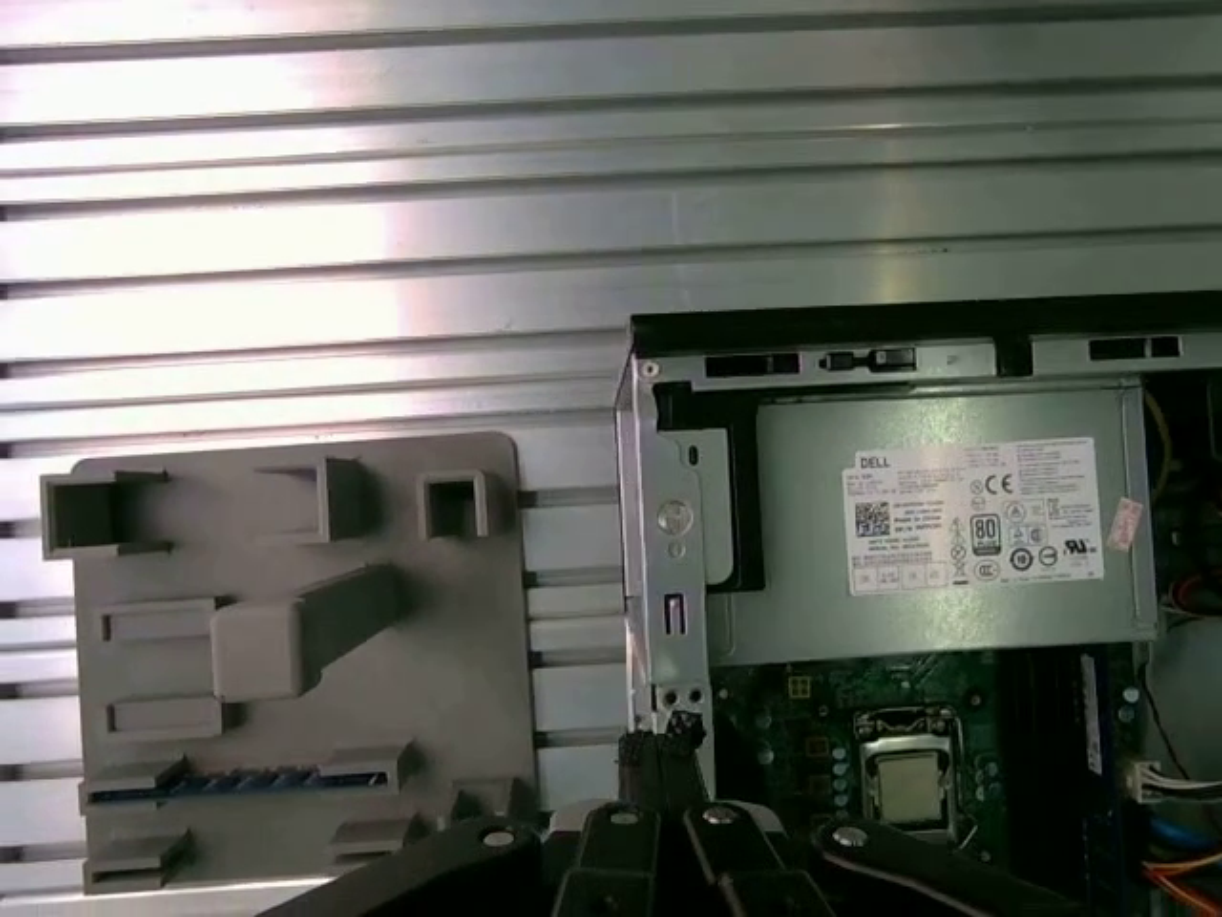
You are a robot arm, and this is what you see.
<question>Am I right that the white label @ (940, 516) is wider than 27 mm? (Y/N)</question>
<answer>Y.</answer>
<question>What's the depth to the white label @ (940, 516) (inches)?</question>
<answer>8.8 in.</answer>
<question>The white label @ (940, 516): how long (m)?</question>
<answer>0.076 m.</answer>
